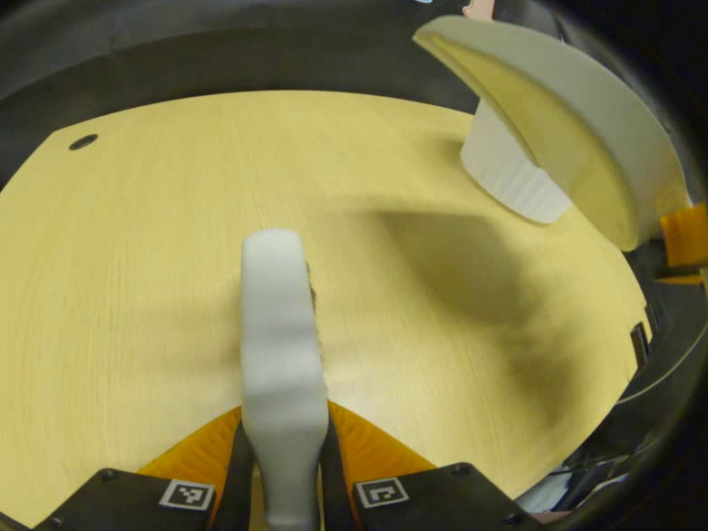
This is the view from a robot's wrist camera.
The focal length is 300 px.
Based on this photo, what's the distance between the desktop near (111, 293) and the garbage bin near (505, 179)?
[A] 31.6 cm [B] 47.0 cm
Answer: B
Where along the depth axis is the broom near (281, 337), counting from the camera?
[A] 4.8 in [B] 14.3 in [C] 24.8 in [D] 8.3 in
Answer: A
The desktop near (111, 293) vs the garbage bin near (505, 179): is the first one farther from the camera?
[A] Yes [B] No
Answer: B
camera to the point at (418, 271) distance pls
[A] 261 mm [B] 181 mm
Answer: A
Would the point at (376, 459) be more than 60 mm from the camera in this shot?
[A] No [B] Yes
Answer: B
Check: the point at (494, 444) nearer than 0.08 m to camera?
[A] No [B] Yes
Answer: A
